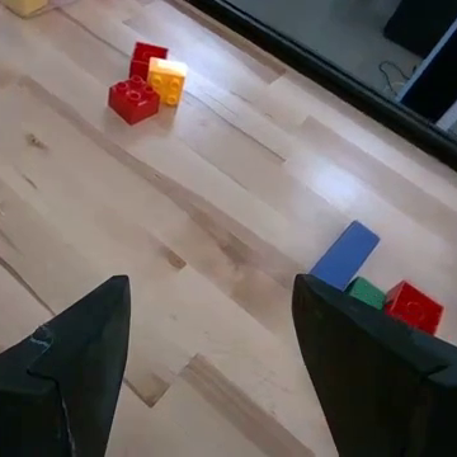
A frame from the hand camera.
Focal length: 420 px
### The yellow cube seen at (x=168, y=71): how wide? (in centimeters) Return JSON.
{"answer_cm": 2.9}

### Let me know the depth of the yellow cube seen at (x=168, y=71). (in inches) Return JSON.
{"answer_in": 13.9}

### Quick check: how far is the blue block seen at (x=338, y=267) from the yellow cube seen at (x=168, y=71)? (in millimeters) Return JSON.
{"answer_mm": 211}

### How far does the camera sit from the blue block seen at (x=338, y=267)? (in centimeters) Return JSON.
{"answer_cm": 29.3}

